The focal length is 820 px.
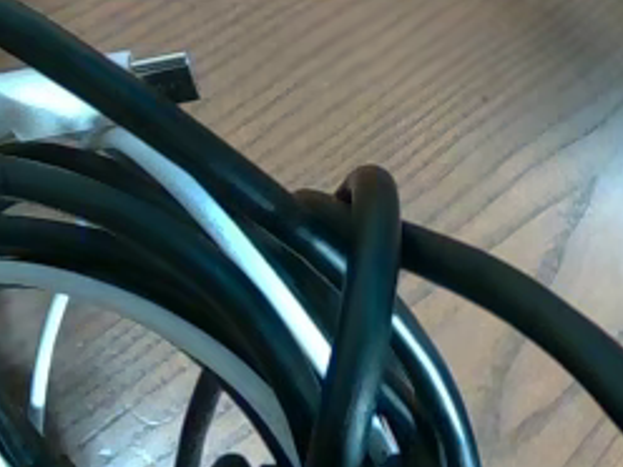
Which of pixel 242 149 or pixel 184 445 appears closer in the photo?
pixel 184 445

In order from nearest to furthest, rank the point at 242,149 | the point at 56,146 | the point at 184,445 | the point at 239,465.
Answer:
1. the point at 239,465
2. the point at 56,146
3. the point at 184,445
4. the point at 242,149

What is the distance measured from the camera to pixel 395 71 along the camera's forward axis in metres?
0.244

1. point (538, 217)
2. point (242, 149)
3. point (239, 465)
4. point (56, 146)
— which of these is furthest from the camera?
point (538, 217)

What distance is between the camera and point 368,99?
237 millimetres

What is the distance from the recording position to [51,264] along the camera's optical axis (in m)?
0.112

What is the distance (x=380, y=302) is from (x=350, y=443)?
0.048ft

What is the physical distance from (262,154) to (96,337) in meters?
0.064

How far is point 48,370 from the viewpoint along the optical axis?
0.182 m

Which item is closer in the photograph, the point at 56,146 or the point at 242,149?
the point at 56,146

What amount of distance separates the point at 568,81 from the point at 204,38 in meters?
0.147

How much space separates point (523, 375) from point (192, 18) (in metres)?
0.162

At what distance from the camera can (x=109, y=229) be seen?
0.331ft

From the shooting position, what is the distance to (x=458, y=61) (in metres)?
0.259

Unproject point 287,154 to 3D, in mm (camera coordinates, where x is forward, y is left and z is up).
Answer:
(221, 6, 22)

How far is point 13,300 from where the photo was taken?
0.589 feet

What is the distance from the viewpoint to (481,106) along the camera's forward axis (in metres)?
0.265

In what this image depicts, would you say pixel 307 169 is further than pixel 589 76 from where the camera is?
No

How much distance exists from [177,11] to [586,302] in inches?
7.21

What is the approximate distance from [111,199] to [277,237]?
21 millimetres

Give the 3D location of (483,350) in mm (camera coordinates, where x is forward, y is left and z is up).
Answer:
(266, -56, -38)

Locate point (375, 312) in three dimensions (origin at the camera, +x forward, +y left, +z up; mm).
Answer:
(86, -7, -8)

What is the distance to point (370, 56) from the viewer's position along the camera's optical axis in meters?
0.238
